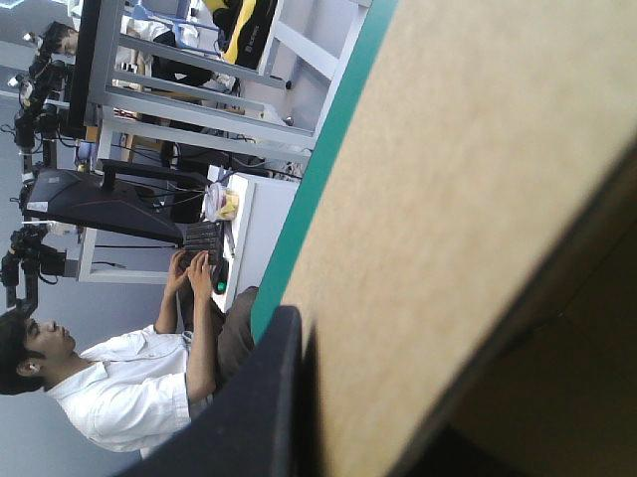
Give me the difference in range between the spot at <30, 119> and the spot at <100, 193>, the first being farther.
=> 0.66 meters
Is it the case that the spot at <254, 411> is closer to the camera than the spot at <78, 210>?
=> yes
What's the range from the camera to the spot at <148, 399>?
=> 1.66 meters
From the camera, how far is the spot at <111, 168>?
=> 1.88 meters
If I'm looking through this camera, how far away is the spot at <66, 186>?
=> 1.78 meters
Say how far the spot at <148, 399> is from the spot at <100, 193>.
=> 0.75 meters
